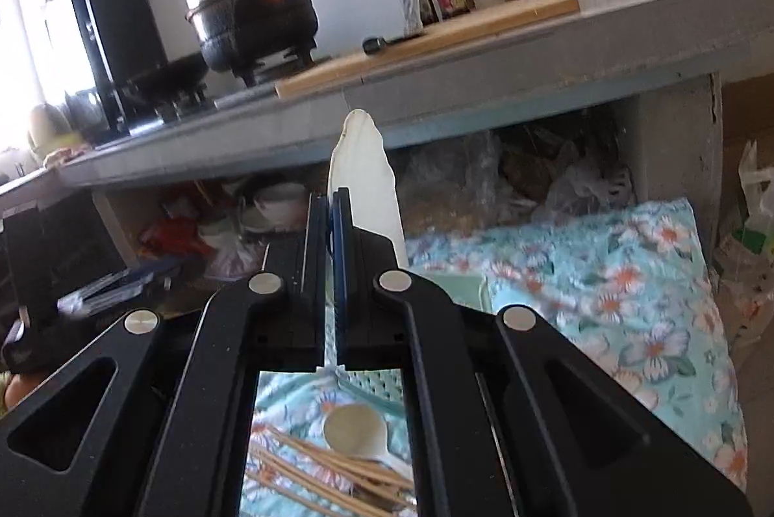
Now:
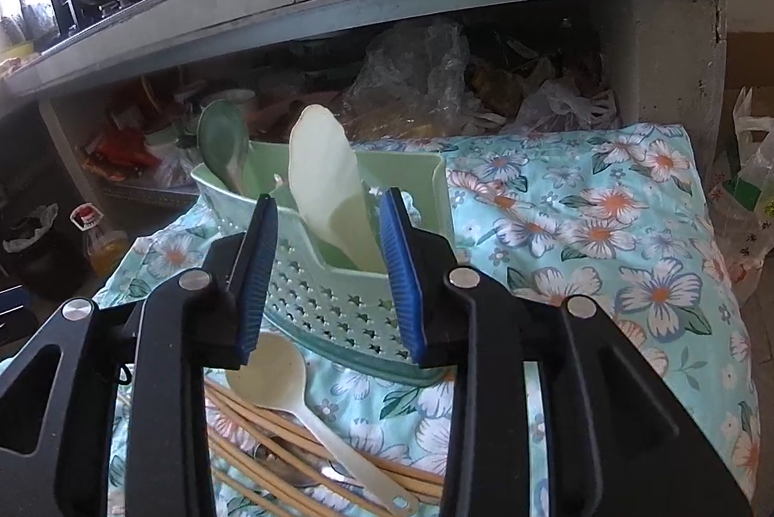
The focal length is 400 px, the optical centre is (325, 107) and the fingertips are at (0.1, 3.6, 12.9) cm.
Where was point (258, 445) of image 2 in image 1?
[354, 485]
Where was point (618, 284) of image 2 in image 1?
[622, 344]
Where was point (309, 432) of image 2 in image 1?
[393, 471]
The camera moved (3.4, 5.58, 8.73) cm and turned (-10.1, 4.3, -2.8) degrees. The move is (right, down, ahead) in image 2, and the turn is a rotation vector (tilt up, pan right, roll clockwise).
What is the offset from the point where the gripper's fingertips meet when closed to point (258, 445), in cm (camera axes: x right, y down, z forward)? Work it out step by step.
Match in image 1: (354, 485)
Lens distortion: too large to triangulate
Estimated depth ≈ 18.9 cm
Right of the camera ≈ -4.3 cm
Down from the camera ≈ 22.1 cm
From the fingertips = (right, down, depth) − fingertips = (-4.3, 22.1, 18.9) − (0.1, 3.6, 12.9) = (-4.4, 18.5, 6.0) cm
Is that point where the fingertips would close? no
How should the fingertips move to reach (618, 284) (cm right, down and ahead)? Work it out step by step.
Match in image 1: (622, 344)
Lens distortion: too large to triangulate
Estimated depth ≈ 19.7 cm
Right of the camera ≈ 19.9 cm
Down from the camera ≈ 12.0 cm
From the fingertips = (right, down, depth) − fingertips = (19.9, 12.0, 19.7) − (0.1, 3.6, 12.9) = (19.8, 8.4, 6.8) cm
Is that point where the fingertips would close? no
